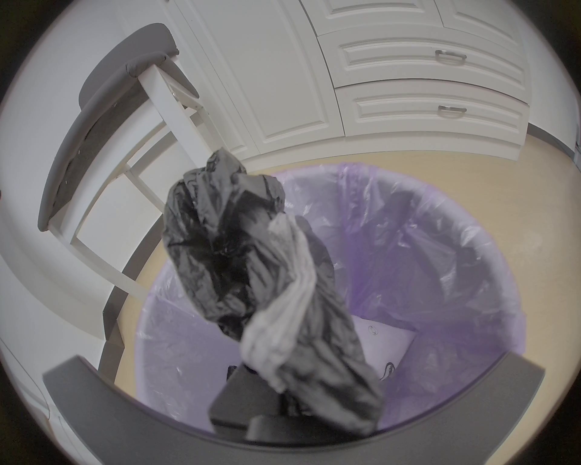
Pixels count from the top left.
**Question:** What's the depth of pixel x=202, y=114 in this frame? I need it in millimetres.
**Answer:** Its depth is about 375 millimetres.

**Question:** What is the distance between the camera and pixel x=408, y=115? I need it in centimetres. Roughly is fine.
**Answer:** 37 centimetres, roughly.

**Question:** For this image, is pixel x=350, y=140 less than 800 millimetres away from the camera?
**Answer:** yes

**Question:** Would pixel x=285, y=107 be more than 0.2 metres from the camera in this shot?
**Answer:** yes

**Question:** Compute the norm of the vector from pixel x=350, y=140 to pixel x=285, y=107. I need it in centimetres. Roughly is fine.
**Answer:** Straight line: 28 centimetres.

